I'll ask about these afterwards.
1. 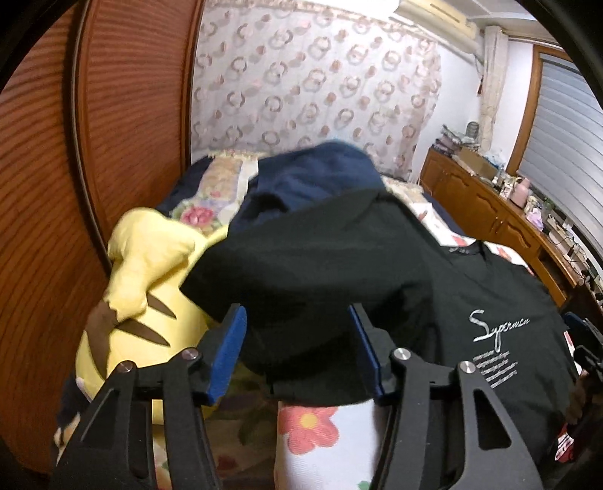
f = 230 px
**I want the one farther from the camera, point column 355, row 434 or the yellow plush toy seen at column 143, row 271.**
Comparing point column 355, row 434 with the yellow plush toy seen at column 143, row 271, the object at greater depth is the yellow plush toy seen at column 143, row 271.

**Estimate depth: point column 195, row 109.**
The scene depth at point column 195, row 109 is 155.5 centimeters.

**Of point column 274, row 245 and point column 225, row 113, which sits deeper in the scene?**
Looking at point column 274, row 245 and point column 225, row 113, the one further back is point column 225, row 113.

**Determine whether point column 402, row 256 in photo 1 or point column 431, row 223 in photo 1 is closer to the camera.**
Of point column 431, row 223 in photo 1 and point column 402, row 256 in photo 1, the one nearer the lens is point column 402, row 256 in photo 1.

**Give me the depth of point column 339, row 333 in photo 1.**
The scene depth at point column 339, row 333 in photo 1 is 14.4 centimeters.

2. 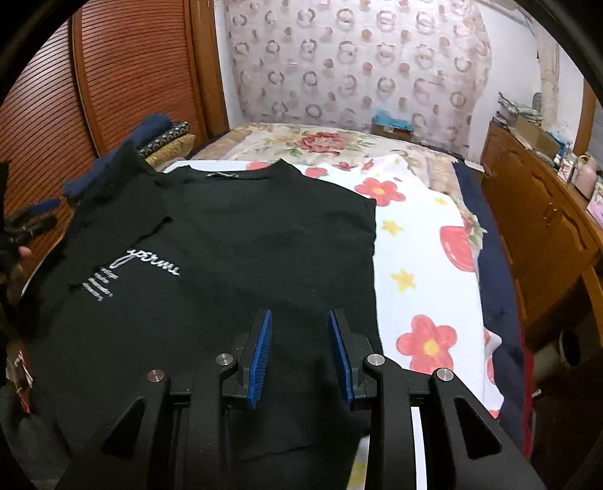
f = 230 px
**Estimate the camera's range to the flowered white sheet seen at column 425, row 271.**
The flowered white sheet seen at column 425, row 271 lies at roughly 17.2 centimeters from the camera.

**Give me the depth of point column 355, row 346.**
Along the camera's viewing axis, point column 355, row 346 is 8.5 centimeters out.

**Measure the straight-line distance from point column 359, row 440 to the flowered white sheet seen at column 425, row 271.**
The distance separating point column 359, row 440 and the flowered white sheet seen at column 425, row 271 is roughly 13.6 centimeters.

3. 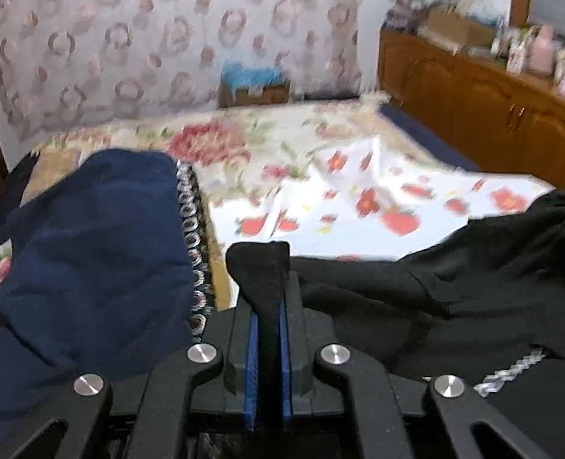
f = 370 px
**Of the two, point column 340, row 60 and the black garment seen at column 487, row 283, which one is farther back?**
Of point column 340, row 60 and the black garment seen at column 487, row 283, the more distant from the viewpoint is point column 340, row 60.

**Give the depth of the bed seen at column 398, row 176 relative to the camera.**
The depth of the bed seen at column 398, row 176 is 74.9 centimeters.

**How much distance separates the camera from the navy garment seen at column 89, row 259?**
The depth of the navy garment seen at column 89, row 259 is 23.1 centimeters.

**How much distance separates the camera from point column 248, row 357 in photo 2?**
Measured from the camera, point column 248, row 357 in photo 2 is 7.9 centimeters away.

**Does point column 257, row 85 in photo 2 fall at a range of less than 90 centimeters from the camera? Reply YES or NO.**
NO

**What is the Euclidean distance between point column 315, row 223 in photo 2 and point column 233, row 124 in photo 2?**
The segment joining point column 315, row 223 in photo 2 and point column 233, row 124 in photo 2 has a length of 233.9 centimeters.

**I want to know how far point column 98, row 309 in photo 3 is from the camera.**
Point column 98, row 309 in photo 3 appears at a camera distance of 20.6 centimeters.

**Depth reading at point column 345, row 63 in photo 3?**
From the lens, point column 345, row 63 in photo 3 is about 201.8 centimeters away.

